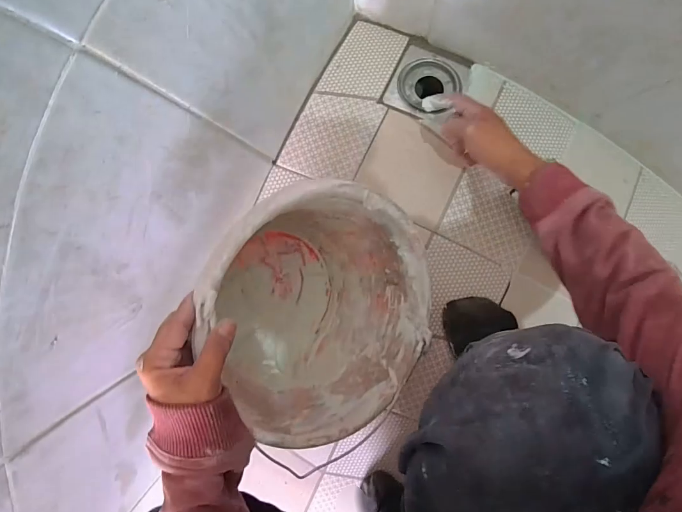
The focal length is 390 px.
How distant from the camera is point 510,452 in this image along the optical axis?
0.119m

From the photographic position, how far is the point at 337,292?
51.6cm

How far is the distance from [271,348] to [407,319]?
173mm

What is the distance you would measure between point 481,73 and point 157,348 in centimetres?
51.5

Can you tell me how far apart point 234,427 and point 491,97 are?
1.656 ft

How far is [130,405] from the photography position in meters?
0.368

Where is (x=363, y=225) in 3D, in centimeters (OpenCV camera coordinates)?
(2.3, -3.2, 40.8)

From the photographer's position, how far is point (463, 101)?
0.391 metres

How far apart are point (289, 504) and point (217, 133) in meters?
0.542

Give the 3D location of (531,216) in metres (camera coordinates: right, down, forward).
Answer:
(0.177, -0.042, 0.341)

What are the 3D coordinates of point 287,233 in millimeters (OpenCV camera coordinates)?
(-67, -29, 485)

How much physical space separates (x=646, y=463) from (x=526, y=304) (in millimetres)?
410

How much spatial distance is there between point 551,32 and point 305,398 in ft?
1.593

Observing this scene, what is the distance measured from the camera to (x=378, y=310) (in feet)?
1.475

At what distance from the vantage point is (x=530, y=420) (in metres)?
0.122

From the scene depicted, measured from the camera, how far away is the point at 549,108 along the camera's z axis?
18.85 inches

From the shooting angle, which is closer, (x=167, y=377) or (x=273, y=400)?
(x=167, y=377)

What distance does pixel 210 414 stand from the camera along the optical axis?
10.19 inches

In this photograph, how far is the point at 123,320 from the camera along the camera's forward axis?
12.18 inches

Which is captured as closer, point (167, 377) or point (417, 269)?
point (167, 377)
